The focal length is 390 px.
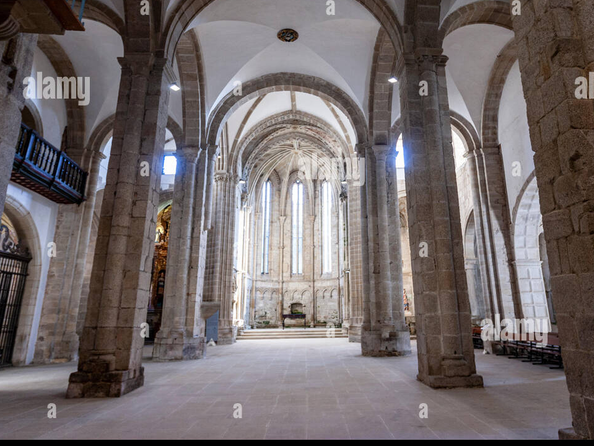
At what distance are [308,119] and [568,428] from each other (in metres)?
18.1

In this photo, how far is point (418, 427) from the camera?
4.00 m

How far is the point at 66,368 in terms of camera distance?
36.0ft

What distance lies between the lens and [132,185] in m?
7.09

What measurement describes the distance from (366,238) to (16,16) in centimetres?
1135

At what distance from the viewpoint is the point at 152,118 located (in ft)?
24.5

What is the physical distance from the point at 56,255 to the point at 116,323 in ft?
25.9

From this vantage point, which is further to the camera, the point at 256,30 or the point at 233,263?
the point at 233,263

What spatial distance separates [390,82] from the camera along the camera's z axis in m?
11.9

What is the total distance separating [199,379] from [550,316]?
13.3 metres

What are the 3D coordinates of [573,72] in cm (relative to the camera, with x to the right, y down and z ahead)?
(215, -117, 280)

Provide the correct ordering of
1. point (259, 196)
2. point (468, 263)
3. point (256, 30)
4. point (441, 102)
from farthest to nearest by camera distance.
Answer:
point (259, 196), point (468, 263), point (256, 30), point (441, 102)

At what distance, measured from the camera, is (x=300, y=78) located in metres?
14.4

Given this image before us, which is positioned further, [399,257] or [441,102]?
[399,257]

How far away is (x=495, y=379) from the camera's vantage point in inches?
271

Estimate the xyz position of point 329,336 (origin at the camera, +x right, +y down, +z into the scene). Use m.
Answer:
(1.91, 6.23, 22.10)

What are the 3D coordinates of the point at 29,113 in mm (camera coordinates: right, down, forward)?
(-7882, -3295, 12227)

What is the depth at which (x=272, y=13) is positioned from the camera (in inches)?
442

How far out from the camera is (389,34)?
8.43 m

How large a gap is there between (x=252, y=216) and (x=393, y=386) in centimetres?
2385

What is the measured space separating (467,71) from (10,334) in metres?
16.1

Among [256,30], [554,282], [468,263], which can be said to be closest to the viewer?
[554,282]

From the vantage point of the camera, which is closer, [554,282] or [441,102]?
[554,282]
